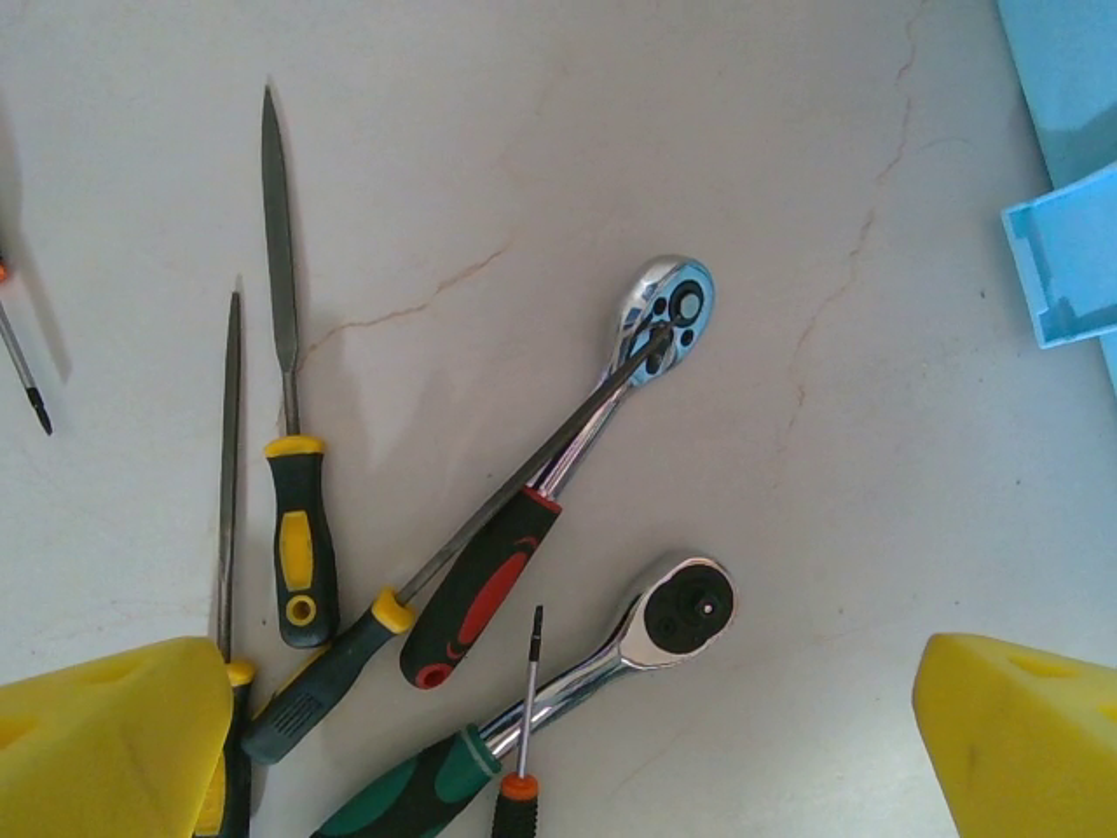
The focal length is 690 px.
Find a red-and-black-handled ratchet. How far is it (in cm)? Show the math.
Location: (480, 583)
Opposite edges: (422, 688), (696, 262)
Size in the image = √((696 − 422)² + (688 − 262)²) = 507 px
Real size ≈ 14.8 cm
Depth = focal length × real size ÷ size in the image = 690 × 14.8 ÷ 507 = 20.1 cm
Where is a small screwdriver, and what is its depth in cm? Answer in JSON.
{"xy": [515, 810], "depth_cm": 19.4}
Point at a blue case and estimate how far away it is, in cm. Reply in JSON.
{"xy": [1065, 254], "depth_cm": 21.5}
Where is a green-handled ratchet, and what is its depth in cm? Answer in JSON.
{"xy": [679, 611], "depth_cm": 20.0}
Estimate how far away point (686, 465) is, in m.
0.22
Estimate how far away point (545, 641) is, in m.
0.21
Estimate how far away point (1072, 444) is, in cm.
22.9
